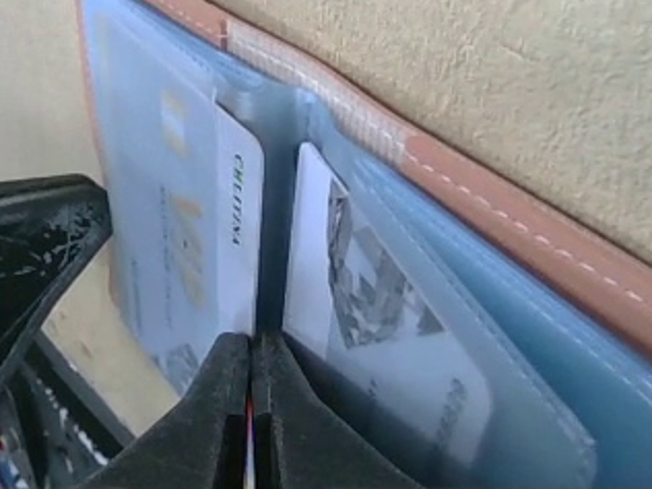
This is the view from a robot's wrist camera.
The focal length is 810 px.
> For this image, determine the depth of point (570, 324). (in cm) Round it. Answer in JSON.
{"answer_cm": 9}
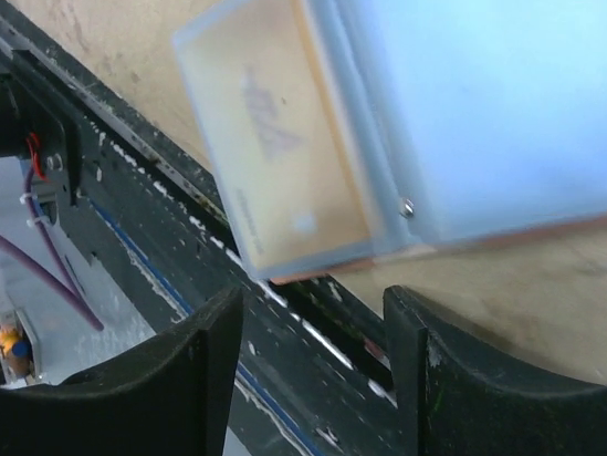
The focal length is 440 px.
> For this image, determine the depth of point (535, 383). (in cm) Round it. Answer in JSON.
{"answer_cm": 7}
